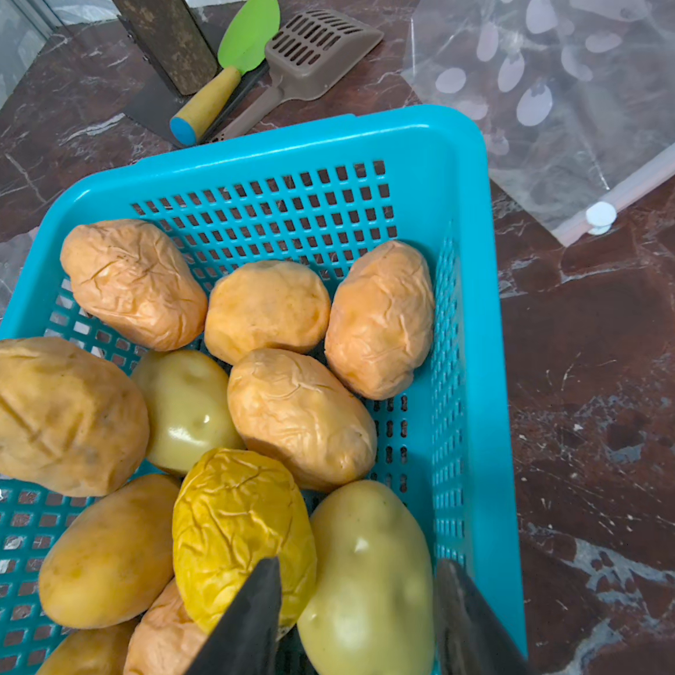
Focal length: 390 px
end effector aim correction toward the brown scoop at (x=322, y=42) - 1.3 inches to the left and 6.6 inches up
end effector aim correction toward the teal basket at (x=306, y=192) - 1.2 inches to the left and 2.5 inches up
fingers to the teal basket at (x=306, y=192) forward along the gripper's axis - 7.2 inches
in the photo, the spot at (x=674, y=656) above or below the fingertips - below
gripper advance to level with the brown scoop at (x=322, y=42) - 15.4 inches
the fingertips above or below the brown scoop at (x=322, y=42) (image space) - below
